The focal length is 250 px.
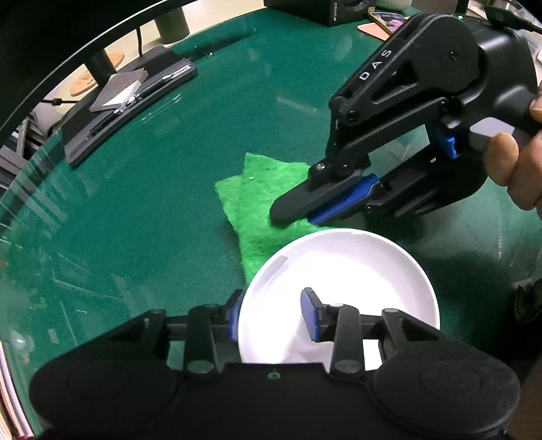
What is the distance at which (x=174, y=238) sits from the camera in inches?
7.89

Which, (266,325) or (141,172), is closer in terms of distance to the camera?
(266,325)

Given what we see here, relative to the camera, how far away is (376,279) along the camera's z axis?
0.15 meters

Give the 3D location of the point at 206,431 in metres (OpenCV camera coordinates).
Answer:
(-0.014, 0.040, 0.038)

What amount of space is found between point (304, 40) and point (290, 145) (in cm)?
23.6

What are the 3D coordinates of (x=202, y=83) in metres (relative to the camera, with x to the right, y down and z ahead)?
(-0.096, -0.197, 0.277)

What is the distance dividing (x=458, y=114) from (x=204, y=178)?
202 millimetres

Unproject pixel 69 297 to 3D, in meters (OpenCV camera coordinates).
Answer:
(-0.211, 0.065, 0.188)

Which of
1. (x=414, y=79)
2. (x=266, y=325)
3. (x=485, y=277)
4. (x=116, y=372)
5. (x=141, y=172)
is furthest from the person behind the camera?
(x=141, y=172)

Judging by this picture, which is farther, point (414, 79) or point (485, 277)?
point (485, 277)

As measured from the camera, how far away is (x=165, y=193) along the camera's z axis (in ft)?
0.71

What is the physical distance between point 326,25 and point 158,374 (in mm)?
503

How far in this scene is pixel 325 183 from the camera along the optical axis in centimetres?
12.8

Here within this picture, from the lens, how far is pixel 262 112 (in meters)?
0.24

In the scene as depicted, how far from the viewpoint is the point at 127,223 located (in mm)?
210

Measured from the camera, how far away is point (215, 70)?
28.6 centimetres

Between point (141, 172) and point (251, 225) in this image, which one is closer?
point (251, 225)

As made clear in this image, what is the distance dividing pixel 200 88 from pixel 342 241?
0.27 meters

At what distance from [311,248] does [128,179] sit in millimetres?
206

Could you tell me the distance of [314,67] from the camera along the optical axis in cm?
27.3

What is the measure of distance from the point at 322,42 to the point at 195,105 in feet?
0.74

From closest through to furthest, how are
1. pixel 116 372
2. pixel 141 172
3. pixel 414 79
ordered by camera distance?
1. pixel 116 372
2. pixel 414 79
3. pixel 141 172

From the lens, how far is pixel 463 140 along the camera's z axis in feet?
0.32
